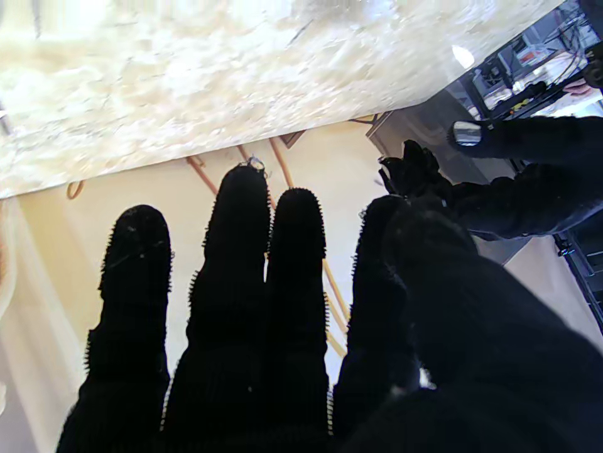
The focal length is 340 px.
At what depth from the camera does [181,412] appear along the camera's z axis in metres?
0.076

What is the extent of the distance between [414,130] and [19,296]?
85.7 cm

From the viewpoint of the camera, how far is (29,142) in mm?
289

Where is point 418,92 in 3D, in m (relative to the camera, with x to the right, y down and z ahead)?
(0.268, -0.310, 0.797)

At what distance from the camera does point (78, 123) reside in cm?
29.9

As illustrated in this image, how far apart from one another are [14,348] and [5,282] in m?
0.061

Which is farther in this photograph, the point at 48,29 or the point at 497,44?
the point at 497,44

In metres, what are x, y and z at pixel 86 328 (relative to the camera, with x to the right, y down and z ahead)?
(-0.208, 0.099, 0.327)

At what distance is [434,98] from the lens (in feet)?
3.306

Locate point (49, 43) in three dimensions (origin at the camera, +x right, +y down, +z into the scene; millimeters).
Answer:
(-161, -117, 211)

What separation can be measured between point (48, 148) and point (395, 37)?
0.427 m

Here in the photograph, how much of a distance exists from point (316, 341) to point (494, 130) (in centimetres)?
17.4

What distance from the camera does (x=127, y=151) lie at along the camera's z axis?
0.390m

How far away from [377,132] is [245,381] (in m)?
0.776

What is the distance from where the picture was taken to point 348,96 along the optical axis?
58.5 cm

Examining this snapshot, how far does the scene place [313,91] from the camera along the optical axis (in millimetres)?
495

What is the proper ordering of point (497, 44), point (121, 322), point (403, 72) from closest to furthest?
1. point (121, 322)
2. point (403, 72)
3. point (497, 44)

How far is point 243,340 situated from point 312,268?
3.1 cm

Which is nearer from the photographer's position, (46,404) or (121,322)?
(121,322)

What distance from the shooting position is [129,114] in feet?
1.065

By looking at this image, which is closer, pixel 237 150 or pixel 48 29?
pixel 48 29

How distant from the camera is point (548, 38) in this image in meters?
1.682

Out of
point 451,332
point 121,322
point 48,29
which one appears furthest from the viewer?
point 48,29
